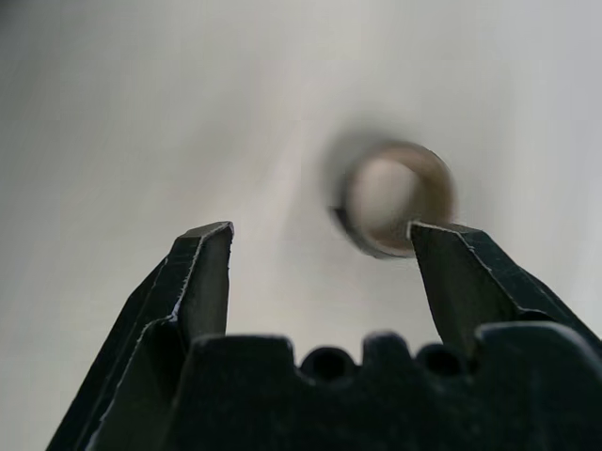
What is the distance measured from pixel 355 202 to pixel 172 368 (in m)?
0.12

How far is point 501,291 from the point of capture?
2.53 inches

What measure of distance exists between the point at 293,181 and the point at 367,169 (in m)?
0.04

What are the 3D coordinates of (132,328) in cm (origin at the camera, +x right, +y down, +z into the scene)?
(-2.7, 1.7, 6.1)

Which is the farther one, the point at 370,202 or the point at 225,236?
the point at 370,202

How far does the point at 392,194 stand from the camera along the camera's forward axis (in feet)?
0.55

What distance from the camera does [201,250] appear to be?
7.7 centimetres

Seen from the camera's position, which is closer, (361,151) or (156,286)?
(156,286)

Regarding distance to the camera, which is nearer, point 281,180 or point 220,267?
point 220,267

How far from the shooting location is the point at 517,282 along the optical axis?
65 millimetres

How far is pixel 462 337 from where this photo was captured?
0.08 meters

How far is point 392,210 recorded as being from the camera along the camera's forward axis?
6.54 inches

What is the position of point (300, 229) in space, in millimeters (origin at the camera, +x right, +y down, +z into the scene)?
(2, 2, 154)

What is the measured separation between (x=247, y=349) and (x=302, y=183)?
109 mm

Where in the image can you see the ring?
(395, 197)

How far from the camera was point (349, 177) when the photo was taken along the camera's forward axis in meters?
0.16

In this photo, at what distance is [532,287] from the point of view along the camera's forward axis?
0.06m

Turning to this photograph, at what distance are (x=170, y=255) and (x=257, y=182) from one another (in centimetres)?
8.3
